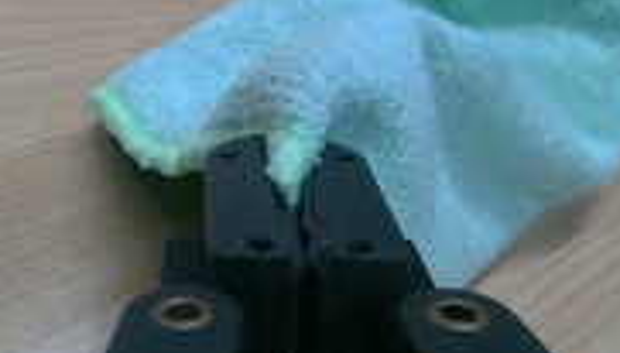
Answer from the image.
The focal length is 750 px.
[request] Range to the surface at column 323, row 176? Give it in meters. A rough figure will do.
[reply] approximately 0.11 m
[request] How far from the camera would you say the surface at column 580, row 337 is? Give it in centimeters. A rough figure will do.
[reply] approximately 21 cm
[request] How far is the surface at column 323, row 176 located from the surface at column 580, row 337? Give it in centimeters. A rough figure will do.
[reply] approximately 13 cm
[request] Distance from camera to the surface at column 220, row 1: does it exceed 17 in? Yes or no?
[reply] no
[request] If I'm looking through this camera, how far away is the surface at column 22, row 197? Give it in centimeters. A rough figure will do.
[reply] approximately 18 cm
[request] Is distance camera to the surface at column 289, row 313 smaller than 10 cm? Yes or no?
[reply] yes
